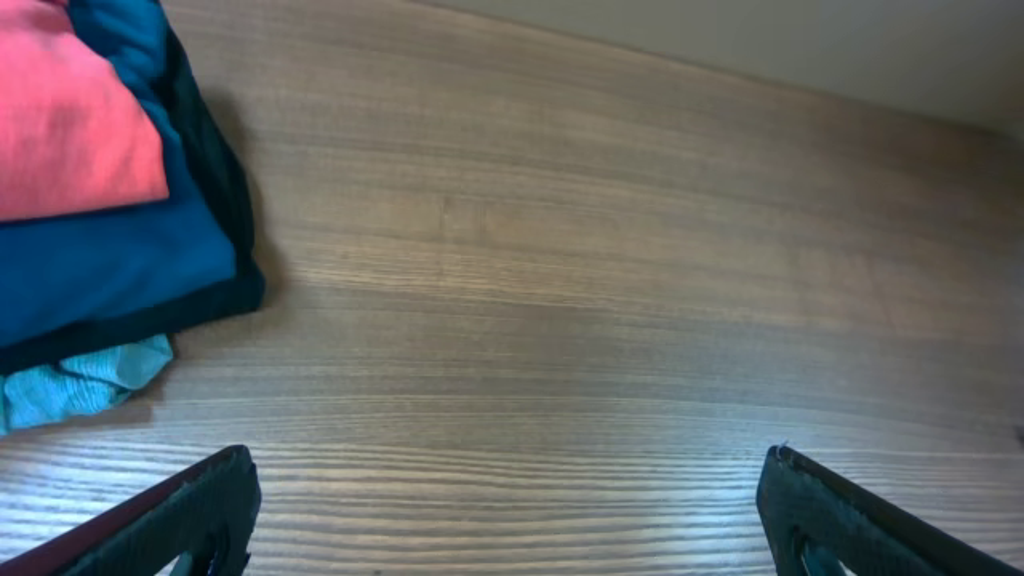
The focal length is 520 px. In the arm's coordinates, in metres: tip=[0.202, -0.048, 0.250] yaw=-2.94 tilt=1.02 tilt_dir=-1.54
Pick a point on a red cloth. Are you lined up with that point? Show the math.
Red cloth: at (80, 138)
Where the gripper would land if lowered vertically: (396, 559)
Gap right in the picture ≈ -0.174 m
Gap up in the picture ≈ 0.161 m
Picture right, in the arm's axes = (cos(yaw), sin(yaw)) = (cos(-2.94), sin(-2.94)) = (-0.980, -0.200)
Picture up, in the arm's axes = (-sin(yaw), cos(yaw)) = (0.200, -0.980)
Move = gap right * picture right + gap up * picture up = -0.174 * (-0.980, -0.200) + 0.161 * (0.200, -0.980) = (0.203, -0.123) m
New position = tip + move = (0.202, -0.048) + (0.203, -0.123) = (0.405, -0.171) m
Distance to move = sqrt(0.203^2 + (-0.123)^2) = 0.237 m
Lined up (within 0.02 m)? 0.237 >= 0.02, so no
